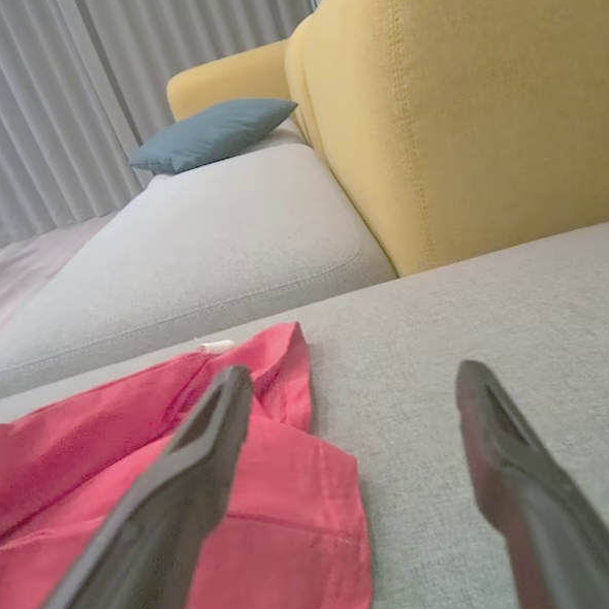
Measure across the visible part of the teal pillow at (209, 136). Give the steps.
Physical span ~ 55.4 cm
Endpoints: (141, 169), (288, 100)
Span in the image = sqrt((288 - 141)**2 + (169 - 100)**2) = 162 px
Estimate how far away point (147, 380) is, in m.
0.279
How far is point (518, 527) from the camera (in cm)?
7.6
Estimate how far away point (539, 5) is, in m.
0.445
